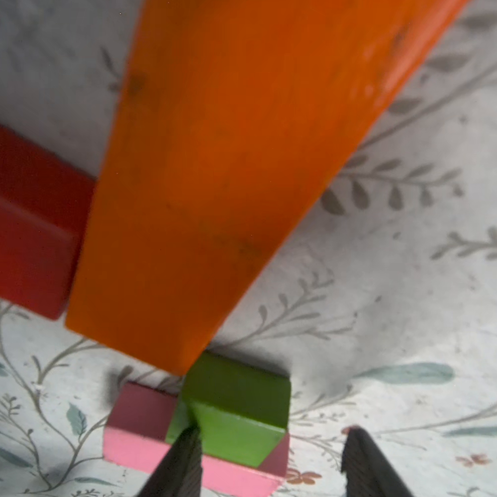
The small green wooden cube width?
1.2in
Report the depth value at the pink block.
A) 4.2in
B) 2.0in
C) 6.0in
D) 2.9in
A) 4.2in
